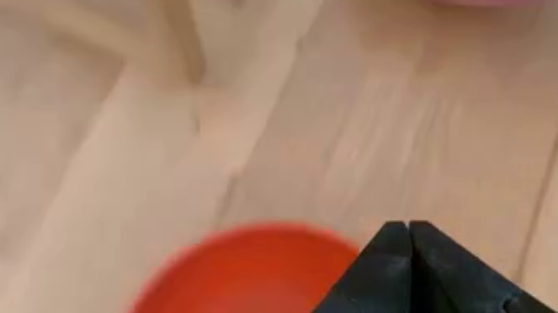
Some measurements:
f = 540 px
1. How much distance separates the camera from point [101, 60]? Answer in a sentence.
From the viewpoint of this photo, point [101, 60] is 34.9 cm away.
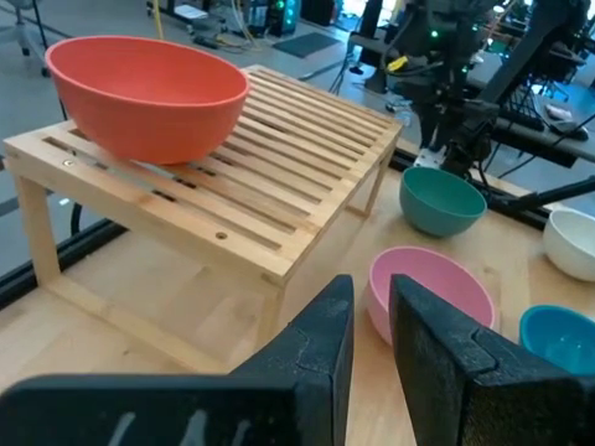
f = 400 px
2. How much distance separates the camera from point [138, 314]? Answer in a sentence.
From the viewpoint of this photo, point [138, 314] is 43.3 cm away.
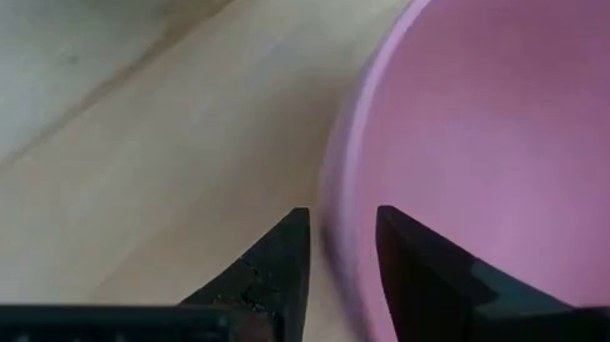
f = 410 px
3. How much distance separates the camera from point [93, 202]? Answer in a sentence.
From the viewpoint of this photo, point [93, 202] is 13.5 cm away.
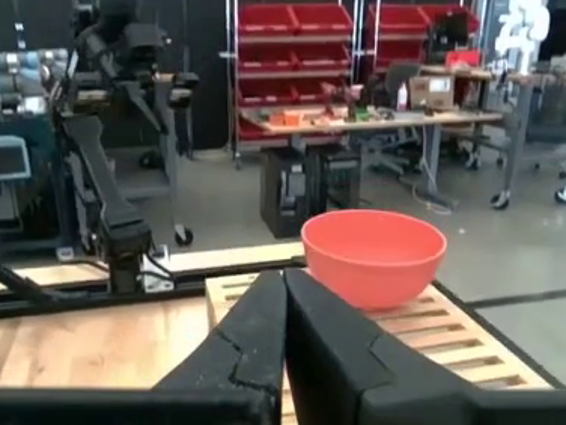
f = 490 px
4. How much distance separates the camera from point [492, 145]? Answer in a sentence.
From the viewpoint of this photo, point [492, 145] is 303.0 cm away.
